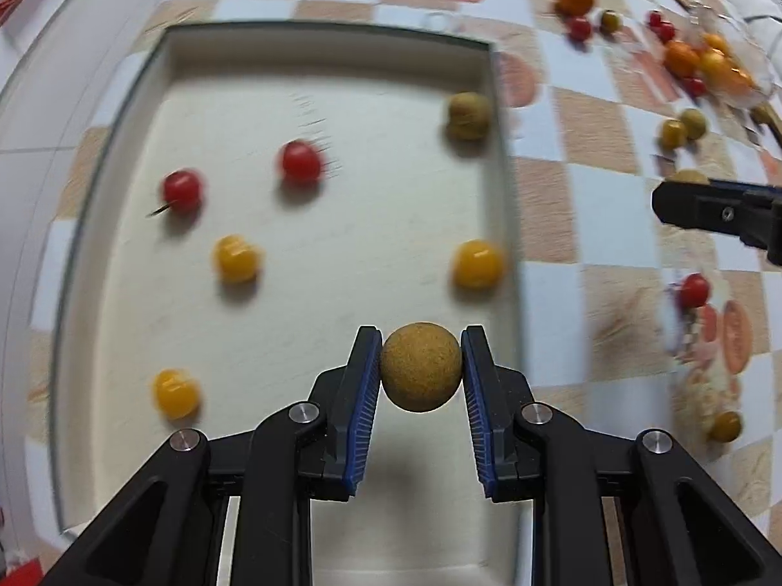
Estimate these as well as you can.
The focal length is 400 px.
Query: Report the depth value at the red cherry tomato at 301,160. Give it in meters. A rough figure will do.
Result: 0.18 m or so.
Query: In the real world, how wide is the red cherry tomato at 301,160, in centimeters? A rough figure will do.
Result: 2 cm, roughly.
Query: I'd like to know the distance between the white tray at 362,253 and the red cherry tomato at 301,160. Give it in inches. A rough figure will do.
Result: Roughly 2 in in a straight line.
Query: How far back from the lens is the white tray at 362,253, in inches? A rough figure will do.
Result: I'd estimate 7 in.
